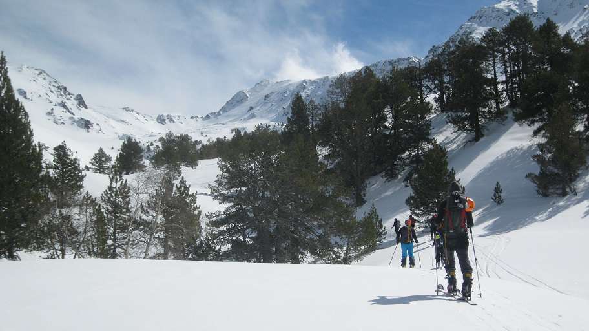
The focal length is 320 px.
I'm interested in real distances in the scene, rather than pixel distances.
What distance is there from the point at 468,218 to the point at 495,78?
1262 inches

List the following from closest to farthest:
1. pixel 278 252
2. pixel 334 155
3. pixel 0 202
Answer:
pixel 0 202 → pixel 278 252 → pixel 334 155

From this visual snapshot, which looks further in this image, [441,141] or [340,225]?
[441,141]

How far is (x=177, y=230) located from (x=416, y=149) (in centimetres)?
2375

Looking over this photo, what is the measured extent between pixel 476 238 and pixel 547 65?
22370mm

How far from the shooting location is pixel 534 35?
30.7m

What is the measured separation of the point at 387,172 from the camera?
34.7 meters

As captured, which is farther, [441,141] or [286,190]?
[441,141]

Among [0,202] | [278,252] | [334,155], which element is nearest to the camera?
[0,202]

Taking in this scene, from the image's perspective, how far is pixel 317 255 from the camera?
21125 mm

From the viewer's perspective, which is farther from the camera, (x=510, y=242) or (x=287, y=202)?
(x=287, y=202)

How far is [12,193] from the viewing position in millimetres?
14180

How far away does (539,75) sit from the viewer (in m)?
25.4

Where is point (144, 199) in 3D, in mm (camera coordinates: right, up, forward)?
(-13711, -3109, 29062)

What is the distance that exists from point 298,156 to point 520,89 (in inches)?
889

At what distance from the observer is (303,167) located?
23.5 metres

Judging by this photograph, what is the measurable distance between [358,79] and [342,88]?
244 centimetres

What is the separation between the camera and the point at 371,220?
20.3 meters

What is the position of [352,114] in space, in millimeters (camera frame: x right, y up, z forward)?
(5870, 5092, 31828)

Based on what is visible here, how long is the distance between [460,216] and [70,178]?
2488 centimetres

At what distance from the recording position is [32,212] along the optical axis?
1512cm

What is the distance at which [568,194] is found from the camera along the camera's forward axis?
20.5m

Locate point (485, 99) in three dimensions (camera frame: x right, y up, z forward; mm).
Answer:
(17551, 6008, 29047)
